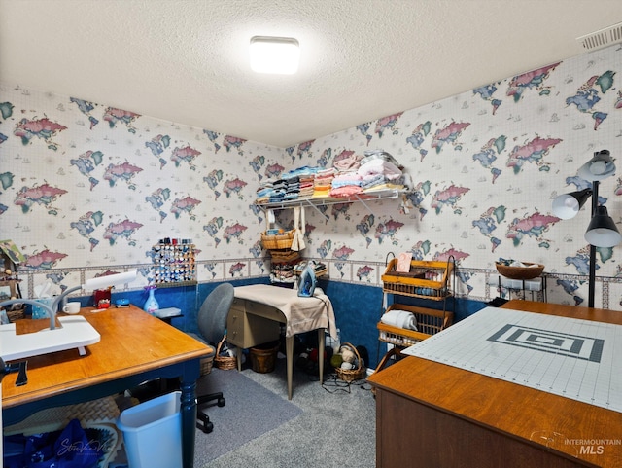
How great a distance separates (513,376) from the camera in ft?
3.19

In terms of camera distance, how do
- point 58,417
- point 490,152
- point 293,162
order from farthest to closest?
point 293,162 > point 490,152 > point 58,417

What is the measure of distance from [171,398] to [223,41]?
2.04 meters

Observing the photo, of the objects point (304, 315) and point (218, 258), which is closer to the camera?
point (304, 315)

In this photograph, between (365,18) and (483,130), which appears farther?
(483,130)

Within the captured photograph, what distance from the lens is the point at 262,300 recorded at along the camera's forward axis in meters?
2.85

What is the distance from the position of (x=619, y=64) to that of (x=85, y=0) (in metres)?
2.86

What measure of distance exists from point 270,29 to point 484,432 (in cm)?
193

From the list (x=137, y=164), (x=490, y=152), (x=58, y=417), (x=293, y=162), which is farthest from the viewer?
(x=293, y=162)

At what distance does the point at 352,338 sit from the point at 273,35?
2.61 meters

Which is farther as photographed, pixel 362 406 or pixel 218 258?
pixel 218 258

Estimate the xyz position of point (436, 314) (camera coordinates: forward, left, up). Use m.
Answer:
(2.55, -0.97, -0.62)

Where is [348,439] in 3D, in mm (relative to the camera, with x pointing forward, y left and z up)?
(2145, -241, -1323)

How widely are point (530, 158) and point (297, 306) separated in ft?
6.47

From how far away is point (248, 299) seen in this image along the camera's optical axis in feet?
9.91

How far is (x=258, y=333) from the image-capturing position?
10.4 feet

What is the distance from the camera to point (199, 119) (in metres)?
3.09

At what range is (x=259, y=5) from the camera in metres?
1.58

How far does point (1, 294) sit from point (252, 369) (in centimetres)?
202

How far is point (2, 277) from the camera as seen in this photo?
2205 mm

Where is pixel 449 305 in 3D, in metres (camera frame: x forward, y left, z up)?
(2.57, -1.07, -0.55)

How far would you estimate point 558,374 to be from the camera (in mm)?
979

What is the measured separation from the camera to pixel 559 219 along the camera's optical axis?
2.09 m
